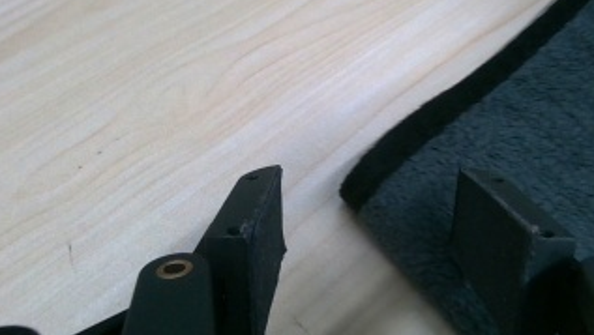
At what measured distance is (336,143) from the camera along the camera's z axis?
0.479ft

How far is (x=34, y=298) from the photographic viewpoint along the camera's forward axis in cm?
12.7

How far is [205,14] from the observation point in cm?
18.0

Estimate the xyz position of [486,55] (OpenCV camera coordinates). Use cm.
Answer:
(7.8, -4.7, 16.2)

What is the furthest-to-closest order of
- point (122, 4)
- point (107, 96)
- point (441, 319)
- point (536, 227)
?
point (122, 4) → point (107, 96) → point (441, 319) → point (536, 227)

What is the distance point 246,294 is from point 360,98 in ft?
0.33

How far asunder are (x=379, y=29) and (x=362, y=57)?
0.70 inches

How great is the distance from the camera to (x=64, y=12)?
0.603 ft

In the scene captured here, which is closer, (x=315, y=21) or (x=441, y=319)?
(x=441, y=319)

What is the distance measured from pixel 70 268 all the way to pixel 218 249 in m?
0.08

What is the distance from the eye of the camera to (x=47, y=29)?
0.18 meters

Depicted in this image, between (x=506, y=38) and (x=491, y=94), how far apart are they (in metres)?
0.04

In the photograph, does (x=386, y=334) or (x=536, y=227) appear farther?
(x=386, y=334)

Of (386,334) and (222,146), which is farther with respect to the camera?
(222,146)

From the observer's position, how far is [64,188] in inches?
5.65

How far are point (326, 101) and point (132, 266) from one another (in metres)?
0.09

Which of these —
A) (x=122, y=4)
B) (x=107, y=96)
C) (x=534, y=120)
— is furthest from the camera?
(x=122, y=4)

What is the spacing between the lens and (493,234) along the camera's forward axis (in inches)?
3.14

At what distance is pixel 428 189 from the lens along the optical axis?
116 mm

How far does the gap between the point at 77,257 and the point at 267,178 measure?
0.07 metres

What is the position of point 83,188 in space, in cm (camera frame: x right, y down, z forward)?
(-7.1, 0.7, 14.3)

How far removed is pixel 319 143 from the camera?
146 millimetres

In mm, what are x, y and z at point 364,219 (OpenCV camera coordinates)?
(20, 16, 119)
